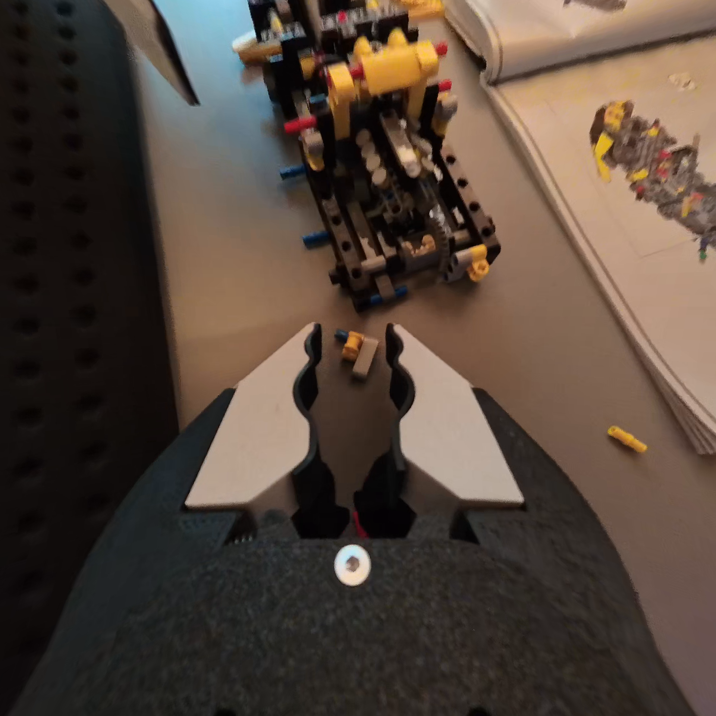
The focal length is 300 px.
Seen from the camera, the loose yellow pin near <627, 438> lies at a depth of 15 cm.
The perforated black mat near <77, 271> lies at roughly 15 cm from the camera.
The segment joining the perforated black mat near <77, 271> and the grey tabletop near <240, 240> has a length of 8 cm.
From the camera's viewpoint, the farther of the grey tabletop near <240, 240> and the half-built lego model near <391, 170> is the grey tabletop.
Of pixel <700, 162> and pixel <569, 555>, the one sitting further away is pixel <700, 162>.
In this image, the depth of pixel <415, 232> is roughly 17 cm.
